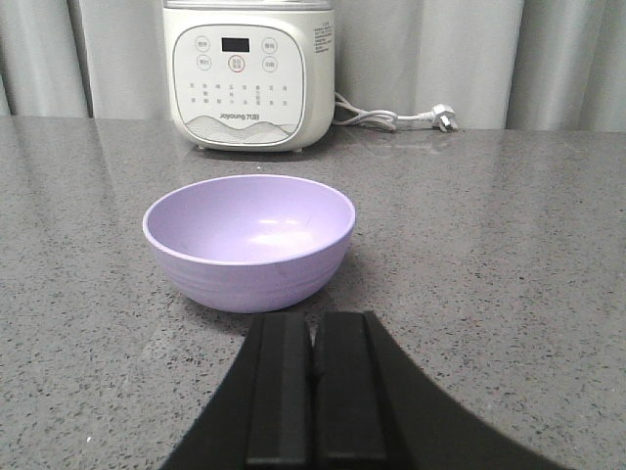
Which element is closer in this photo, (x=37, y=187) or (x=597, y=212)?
(x=597, y=212)

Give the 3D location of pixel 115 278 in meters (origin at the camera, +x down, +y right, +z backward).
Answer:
(0.042, -0.141, -0.348)

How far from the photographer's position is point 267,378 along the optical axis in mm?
86

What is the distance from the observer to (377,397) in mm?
83

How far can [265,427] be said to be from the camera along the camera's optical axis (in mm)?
74

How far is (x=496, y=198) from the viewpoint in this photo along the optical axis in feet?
1.588

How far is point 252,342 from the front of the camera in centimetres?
9.7

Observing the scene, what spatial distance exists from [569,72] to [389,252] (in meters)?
0.493

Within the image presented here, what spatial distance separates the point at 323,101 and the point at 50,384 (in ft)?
1.405

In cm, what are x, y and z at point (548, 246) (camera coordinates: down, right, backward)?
(2.1, 18.8, -39.4)

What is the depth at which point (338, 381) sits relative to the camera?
0.282 ft

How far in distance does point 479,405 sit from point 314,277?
10.7cm

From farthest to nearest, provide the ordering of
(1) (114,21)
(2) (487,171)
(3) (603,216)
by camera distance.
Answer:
(1) (114,21), (2) (487,171), (3) (603,216)

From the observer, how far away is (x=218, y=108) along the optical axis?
1.820 feet

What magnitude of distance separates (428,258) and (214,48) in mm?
330

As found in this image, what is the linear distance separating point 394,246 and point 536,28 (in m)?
0.483

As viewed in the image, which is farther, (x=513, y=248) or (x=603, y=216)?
(x=603, y=216)

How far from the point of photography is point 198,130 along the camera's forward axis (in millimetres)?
569

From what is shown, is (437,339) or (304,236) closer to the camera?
(437,339)

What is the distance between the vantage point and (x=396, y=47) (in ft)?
2.296

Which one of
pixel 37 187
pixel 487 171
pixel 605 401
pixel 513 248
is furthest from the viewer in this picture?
pixel 487 171

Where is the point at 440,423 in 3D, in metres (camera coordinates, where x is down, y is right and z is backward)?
(0.030, 0.018, -0.072)

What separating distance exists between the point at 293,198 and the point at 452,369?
0.165 meters
